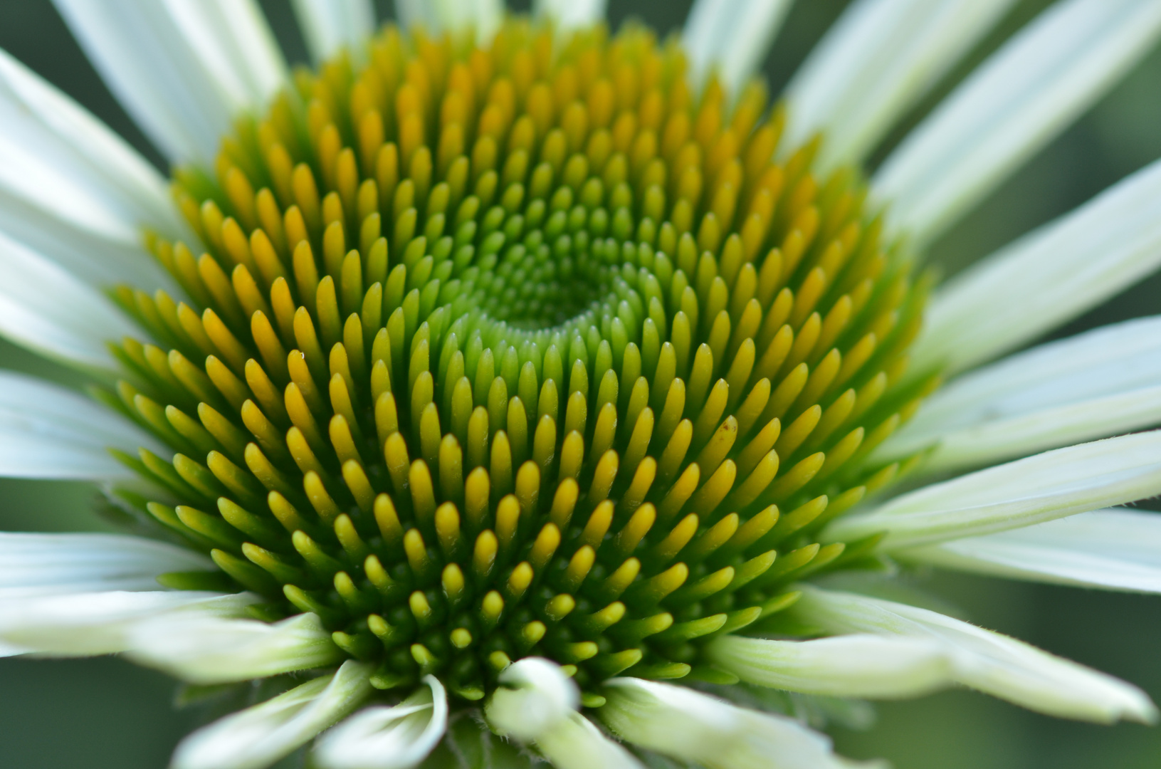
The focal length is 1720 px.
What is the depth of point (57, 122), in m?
0.079
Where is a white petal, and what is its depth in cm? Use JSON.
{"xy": [837, 664], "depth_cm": 6.0}
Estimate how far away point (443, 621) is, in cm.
6.7
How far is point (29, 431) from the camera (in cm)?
7.4
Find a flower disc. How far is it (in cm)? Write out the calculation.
Location: (520, 357)
Edges: (125, 368), (903, 351)
Span in pixels = √((903 - 125)² + (368 - 351)²) = 778 px
Actual span ≈ 3.2 cm
Distance from the camera = focal length · actual span / span in pixels = 1720 · 3.2 / 778 = 7.1 cm
